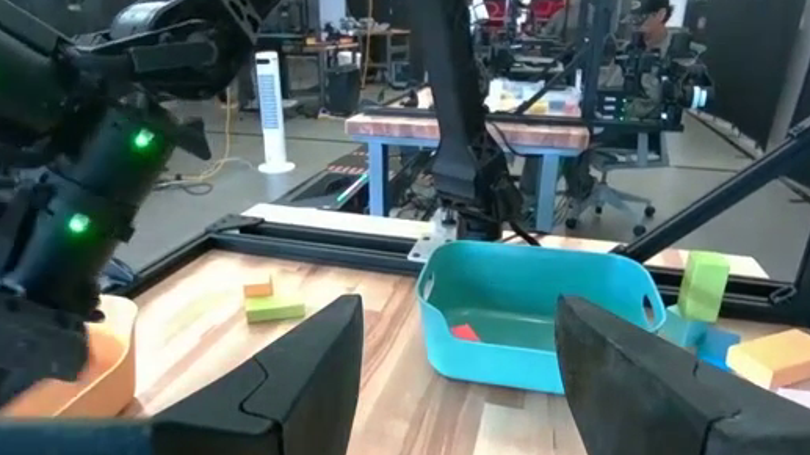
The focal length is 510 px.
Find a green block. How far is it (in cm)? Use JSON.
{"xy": [705, 273], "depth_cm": 47.6}
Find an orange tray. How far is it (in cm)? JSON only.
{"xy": [96, 397], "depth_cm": 36.9}
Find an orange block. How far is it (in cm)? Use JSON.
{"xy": [785, 358], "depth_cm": 30.7}
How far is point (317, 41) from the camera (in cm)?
475.5
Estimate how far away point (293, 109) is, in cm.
507.5
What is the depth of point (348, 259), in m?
0.656
